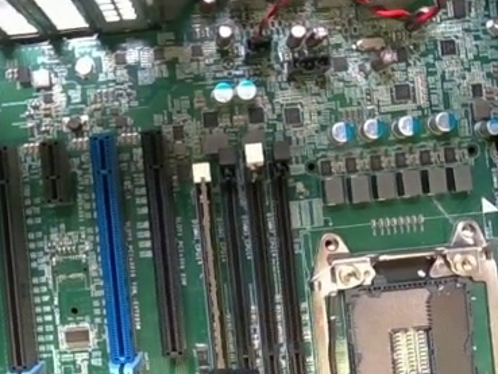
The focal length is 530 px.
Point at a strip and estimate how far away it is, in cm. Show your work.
Location: (3, 157)
Edges: (4, 146), (24, 369)
Apparent size = √((24 − 4)² + (369 − 146)²) = 224 px
Actual size ≈ 8.8 cm
Depth = focal length × actual size / apparent size = 530 × 8.8 / 224 = 20.8 cm
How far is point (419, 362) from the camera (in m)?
0.215
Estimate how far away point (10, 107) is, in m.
0.221
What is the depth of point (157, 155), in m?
0.210
